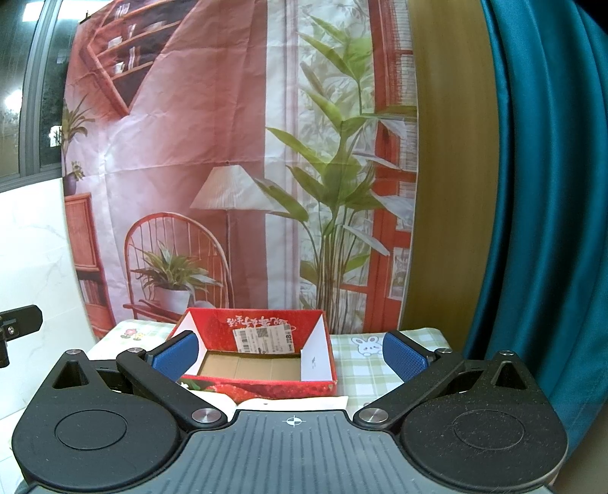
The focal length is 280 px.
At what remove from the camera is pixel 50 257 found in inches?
36.45

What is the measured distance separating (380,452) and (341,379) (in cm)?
57.1

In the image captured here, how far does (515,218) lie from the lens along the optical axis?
1.358 ft

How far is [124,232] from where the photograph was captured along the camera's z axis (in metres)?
0.845

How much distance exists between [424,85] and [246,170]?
538mm

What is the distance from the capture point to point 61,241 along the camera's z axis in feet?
3.163

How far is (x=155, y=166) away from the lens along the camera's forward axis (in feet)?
2.463

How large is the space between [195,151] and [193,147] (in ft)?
0.043

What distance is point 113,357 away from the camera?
0.602 metres

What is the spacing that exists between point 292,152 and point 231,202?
212 mm

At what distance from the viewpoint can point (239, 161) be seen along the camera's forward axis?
2.318 ft

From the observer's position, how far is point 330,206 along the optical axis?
27.85 inches

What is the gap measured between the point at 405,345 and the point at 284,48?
0.768m

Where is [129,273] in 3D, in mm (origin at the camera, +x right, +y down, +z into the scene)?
(-576, 30, 898)

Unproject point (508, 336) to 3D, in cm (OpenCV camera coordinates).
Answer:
(42.5, 14.0, 42.0)

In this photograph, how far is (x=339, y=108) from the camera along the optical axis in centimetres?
61.8

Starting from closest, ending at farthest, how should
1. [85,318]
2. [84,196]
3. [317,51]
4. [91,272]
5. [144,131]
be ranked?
1. [317,51]
2. [144,131]
3. [84,196]
4. [91,272]
5. [85,318]

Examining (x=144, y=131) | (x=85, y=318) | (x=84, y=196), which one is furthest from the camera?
(x=85, y=318)

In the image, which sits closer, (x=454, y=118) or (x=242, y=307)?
(x=454, y=118)

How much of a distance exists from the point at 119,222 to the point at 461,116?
3.631ft

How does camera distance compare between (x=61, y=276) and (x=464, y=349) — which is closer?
(x=464, y=349)

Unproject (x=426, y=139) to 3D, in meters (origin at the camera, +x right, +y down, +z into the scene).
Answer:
(0.350, -0.325, 0.622)

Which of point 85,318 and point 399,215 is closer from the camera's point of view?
point 399,215
